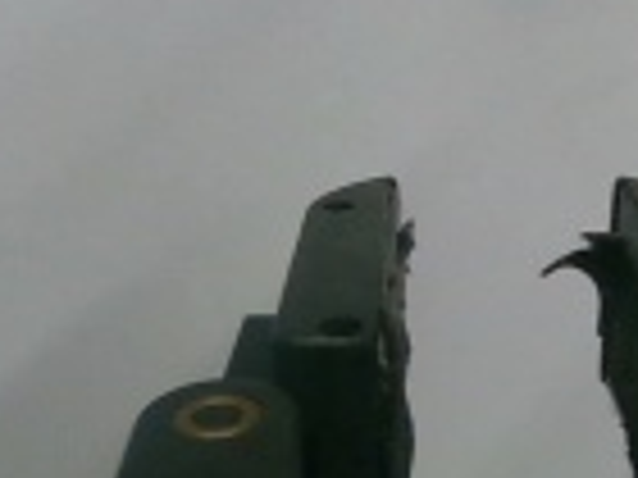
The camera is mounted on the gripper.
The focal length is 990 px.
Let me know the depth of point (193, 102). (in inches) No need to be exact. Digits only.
7
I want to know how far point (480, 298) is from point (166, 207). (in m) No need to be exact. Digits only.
0.06
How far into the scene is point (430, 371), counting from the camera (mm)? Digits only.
176
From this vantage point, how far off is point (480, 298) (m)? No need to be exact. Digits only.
0.18
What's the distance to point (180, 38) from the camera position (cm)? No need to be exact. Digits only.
19
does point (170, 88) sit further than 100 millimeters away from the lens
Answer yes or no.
yes
